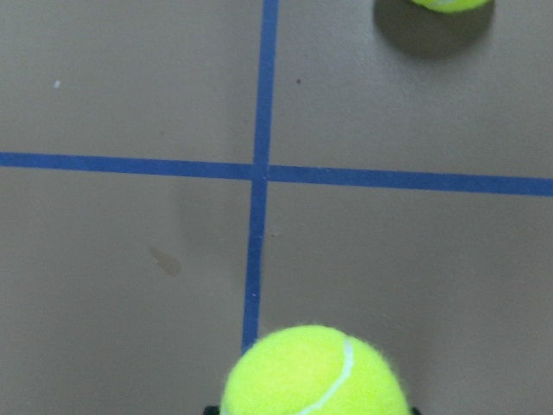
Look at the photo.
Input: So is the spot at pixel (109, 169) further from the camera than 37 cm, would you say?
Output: Nope.
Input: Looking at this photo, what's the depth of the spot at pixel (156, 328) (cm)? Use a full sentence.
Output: The depth of the spot at pixel (156, 328) is 26.0 cm.
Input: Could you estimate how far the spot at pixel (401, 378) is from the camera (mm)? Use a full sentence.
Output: Measured from the camera, the spot at pixel (401, 378) is 236 mm away.
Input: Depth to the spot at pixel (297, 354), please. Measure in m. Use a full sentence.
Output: From where the picture was taken, the spot at pixel (297, 354) is about 0.137 m away.
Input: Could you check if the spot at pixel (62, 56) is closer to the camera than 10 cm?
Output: Nope.
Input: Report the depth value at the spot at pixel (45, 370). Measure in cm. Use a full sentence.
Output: Relative to the camera, the spot at pixel (45, 370) sits at a depth of 27.1 cm.
